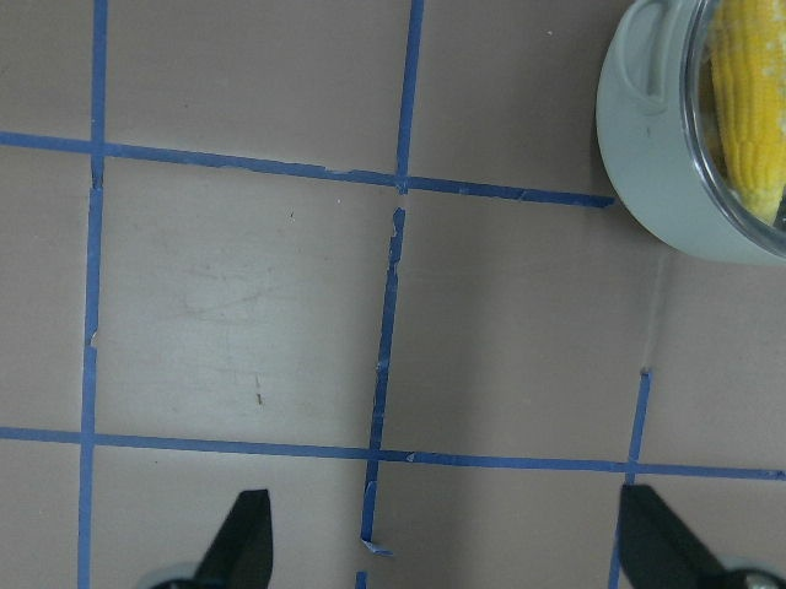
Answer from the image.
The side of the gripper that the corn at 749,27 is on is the right.
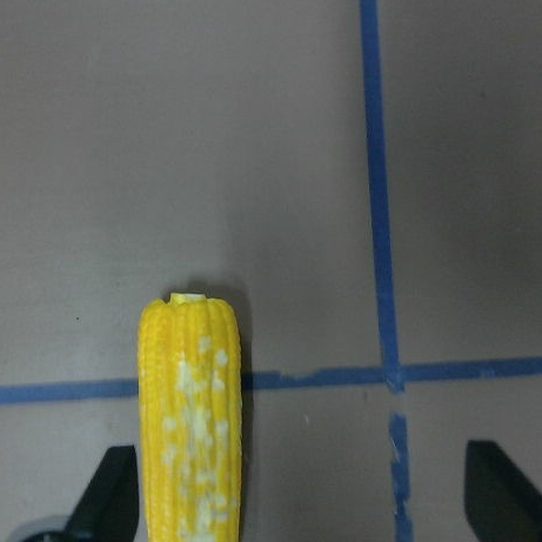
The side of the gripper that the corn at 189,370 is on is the left.
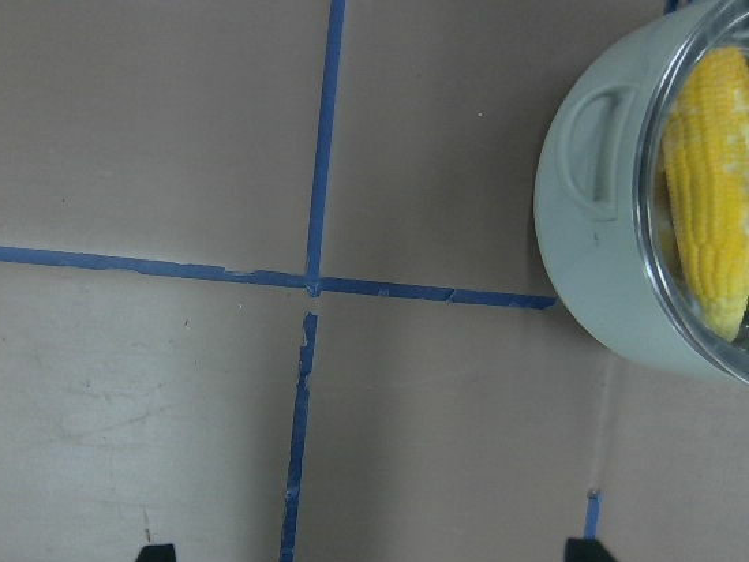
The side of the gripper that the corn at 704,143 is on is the right.
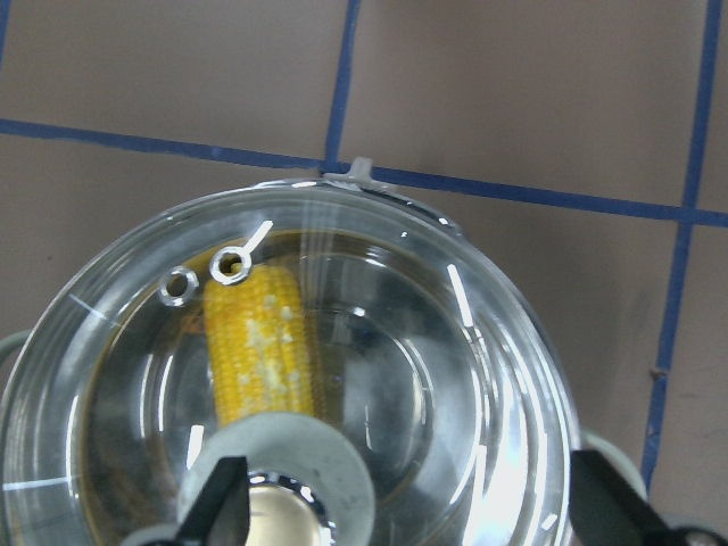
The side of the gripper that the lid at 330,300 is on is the left.
